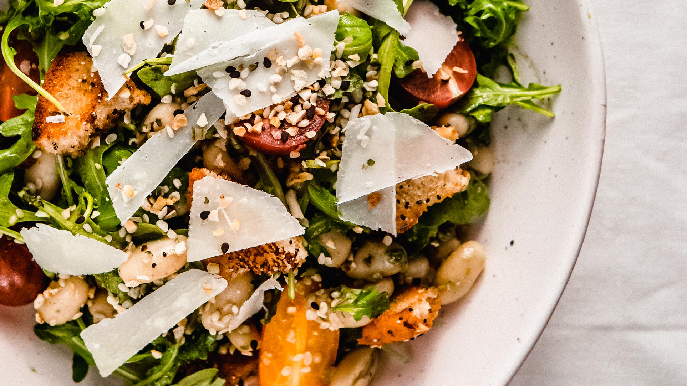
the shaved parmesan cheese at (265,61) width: 2.4cm
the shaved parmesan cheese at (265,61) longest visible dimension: 4.2cm
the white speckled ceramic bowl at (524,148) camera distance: 36.8cm
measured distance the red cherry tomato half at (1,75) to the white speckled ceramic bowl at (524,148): 14.4cm
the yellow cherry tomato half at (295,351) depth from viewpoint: 35.9cm
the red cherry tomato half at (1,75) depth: 36.7cm
